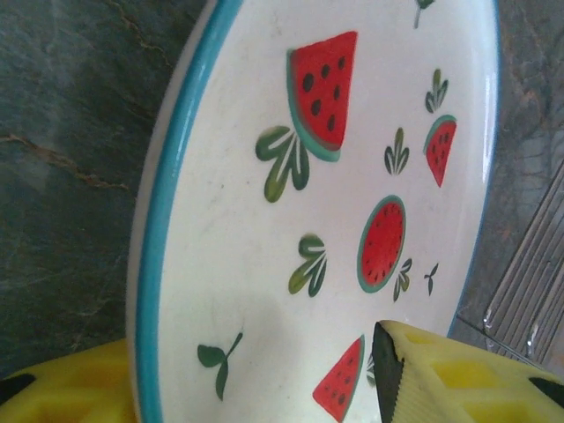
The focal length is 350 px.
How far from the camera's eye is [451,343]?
0.248ft

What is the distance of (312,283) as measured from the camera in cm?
12.8

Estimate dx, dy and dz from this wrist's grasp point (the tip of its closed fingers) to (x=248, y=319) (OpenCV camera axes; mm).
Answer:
(-10, -1, 16)

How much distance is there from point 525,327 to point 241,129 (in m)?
0.504

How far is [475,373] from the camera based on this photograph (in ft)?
0.226

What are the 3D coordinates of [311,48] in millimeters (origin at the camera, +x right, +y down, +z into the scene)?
(10, -47, 99)

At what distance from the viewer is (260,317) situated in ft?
0.372

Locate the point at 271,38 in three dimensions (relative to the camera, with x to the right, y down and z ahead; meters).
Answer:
(-0.002, -0.045, 0.090)

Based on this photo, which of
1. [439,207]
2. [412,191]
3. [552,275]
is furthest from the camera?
[552,275]

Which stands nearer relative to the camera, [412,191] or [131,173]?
[131,173]

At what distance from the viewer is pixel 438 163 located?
6.71 inches

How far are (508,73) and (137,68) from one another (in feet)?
0.792

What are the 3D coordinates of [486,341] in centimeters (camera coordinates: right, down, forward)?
(20.3, 12.5, 33.3)

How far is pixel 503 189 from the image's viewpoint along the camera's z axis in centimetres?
26.9

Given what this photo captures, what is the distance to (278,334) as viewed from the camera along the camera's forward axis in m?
0.121

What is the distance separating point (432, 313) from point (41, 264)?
0.654 ft

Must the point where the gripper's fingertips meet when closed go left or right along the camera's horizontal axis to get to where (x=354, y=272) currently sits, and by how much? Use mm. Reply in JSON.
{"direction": "right", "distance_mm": 31}

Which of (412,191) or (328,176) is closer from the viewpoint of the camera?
(328,176)

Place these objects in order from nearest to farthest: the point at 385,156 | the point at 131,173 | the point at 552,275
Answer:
the point at 131,173 < the point at 385,156 < the point at 552,275

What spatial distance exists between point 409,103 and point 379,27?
0.117ft

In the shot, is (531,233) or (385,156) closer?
(385,156)

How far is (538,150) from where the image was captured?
1.005ft

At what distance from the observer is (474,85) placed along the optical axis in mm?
172

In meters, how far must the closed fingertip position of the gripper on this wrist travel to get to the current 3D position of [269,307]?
0.023

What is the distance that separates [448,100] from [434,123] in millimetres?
16

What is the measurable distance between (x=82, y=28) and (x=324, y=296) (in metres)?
0.112

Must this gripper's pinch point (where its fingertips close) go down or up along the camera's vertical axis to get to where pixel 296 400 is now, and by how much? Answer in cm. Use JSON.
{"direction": "down", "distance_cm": 3.6}
